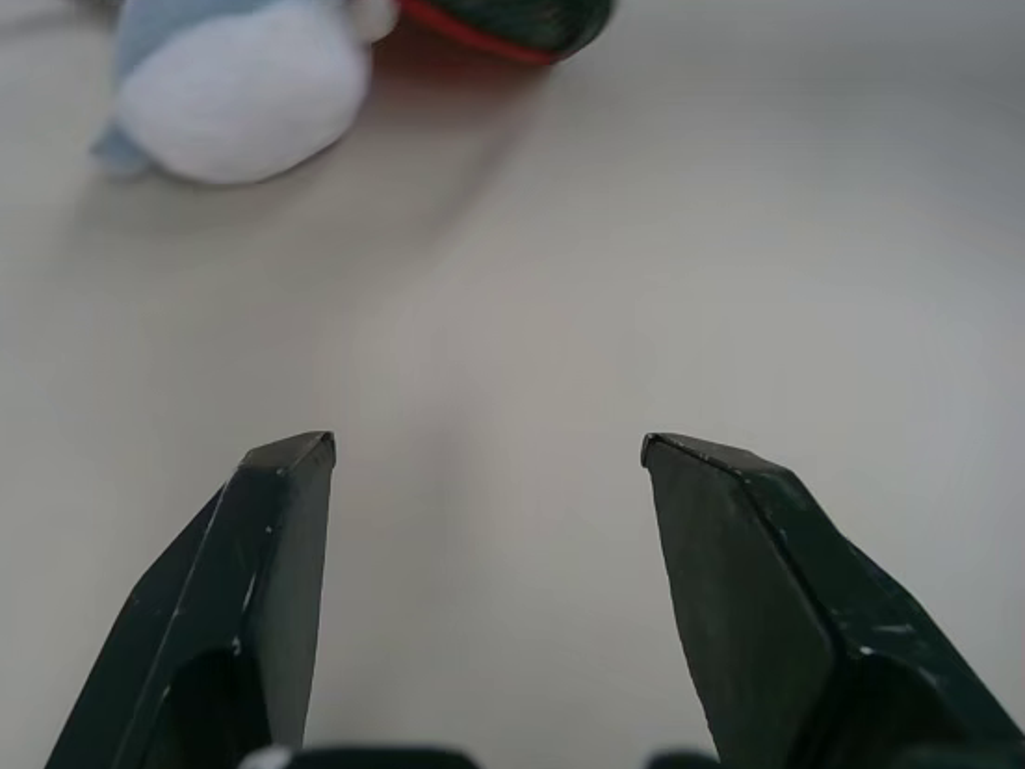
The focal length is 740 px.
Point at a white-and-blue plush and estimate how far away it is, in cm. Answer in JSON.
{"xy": [242, 49], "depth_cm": 20.1}
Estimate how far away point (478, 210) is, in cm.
22.4
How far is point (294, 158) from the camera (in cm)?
22.9
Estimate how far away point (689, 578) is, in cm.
8.9
